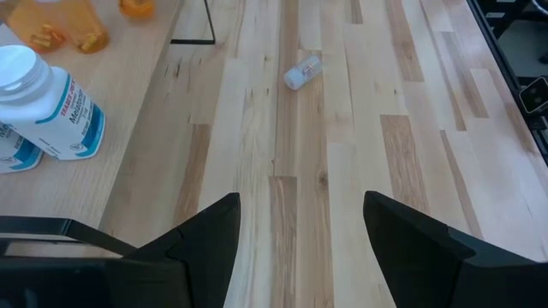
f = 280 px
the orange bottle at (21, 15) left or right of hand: left
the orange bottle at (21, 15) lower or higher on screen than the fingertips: higher
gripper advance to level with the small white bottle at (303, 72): 0.394 m
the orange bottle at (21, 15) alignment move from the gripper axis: left 0.258 m / up 0.093 m
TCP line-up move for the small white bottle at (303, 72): right 0.034 m / up 0.030 m
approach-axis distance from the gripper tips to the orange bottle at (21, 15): 0.201 m
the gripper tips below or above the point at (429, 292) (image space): above
